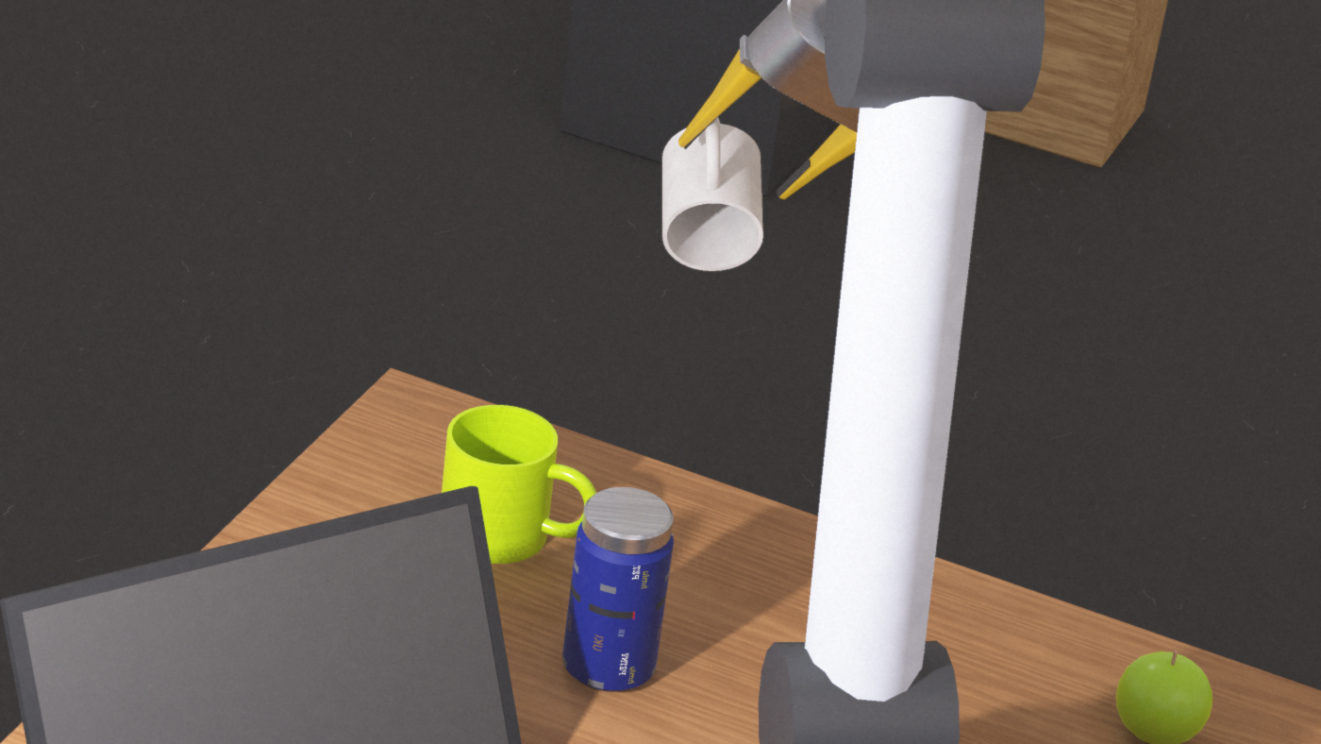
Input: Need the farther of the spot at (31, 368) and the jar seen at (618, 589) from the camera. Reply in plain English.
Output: The spot at (31, 368).
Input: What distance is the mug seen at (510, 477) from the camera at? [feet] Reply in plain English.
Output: About 7.2 feet.
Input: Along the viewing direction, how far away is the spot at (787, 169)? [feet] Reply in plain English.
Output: Estimated at 13.8 feet.
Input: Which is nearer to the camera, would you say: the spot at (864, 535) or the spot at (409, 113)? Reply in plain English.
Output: The spot at (864, 535) is the nearer one.
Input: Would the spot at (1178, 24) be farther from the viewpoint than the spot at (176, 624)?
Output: yep
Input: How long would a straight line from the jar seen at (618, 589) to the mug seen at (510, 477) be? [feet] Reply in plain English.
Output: Just about 0.5 feet.
